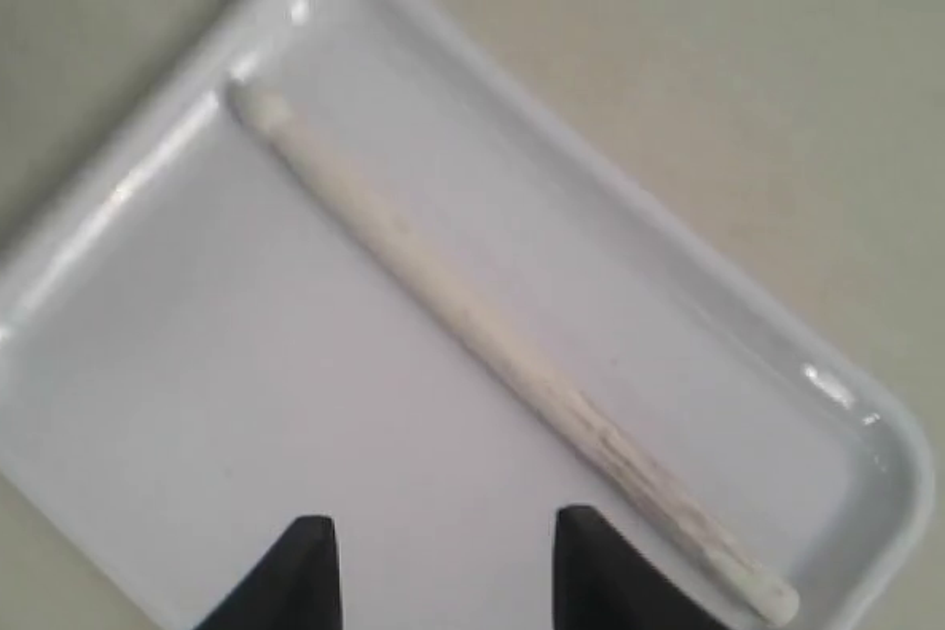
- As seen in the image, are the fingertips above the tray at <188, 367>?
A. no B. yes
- A
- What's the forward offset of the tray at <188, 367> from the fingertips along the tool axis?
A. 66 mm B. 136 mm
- B
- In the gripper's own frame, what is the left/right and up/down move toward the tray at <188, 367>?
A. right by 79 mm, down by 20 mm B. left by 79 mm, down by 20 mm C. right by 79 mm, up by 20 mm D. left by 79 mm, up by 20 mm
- B
